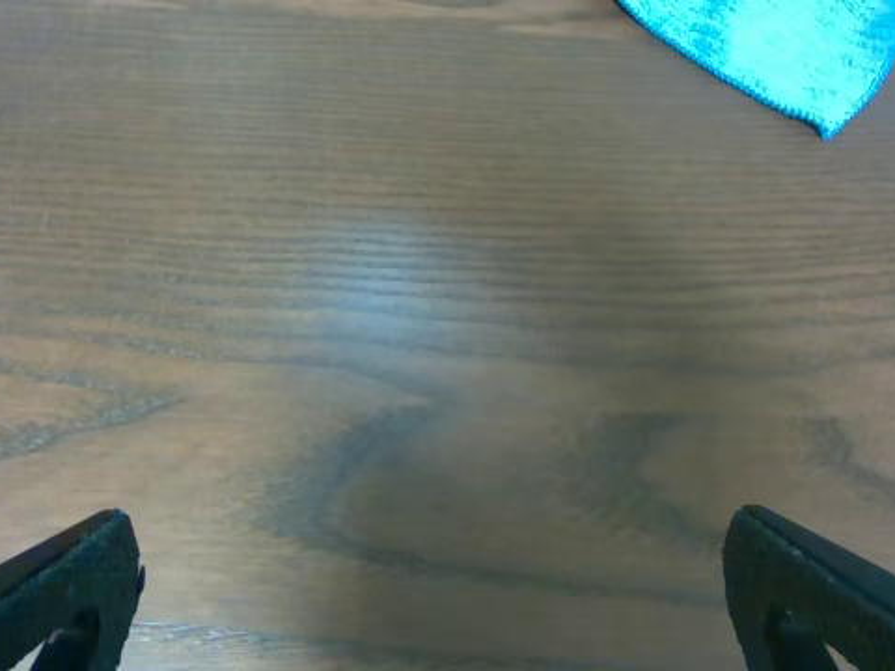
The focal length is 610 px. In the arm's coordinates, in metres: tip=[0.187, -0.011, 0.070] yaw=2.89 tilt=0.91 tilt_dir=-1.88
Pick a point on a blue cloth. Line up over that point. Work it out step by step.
Blue cloth: at (806, 53)
Going straight down, the gripper lands at: (400, 594)
Error right in the image: about 0.182 m
Error up in the image: about 0.233 m
Image right, in the arm's axes = (cos(yaw), sin(yaw)) = (cos(2.89), sin(2.89)) = (-0.969, 0.249)
Image up, in the arm's axes = (-sin(yaw), cos(yaw)) = (-0.249, -0.969)
Move = error right * image right + error up * image up = 0.182 * (-0.969, 0.249) + 0.233 * (-0.249, -0.969) = (-0.234, -0.180) m
Goal = tip + move = (0.187, -0.011) + (-0.234, -0.180) = (-0.047, -0.191) m
Length of the move = sqrt((-0.234)^2 + (-0.180)^2) = 0.295 m
Lined up to begin with (within 0.02 m)? 0.295 >= 0.02, so no
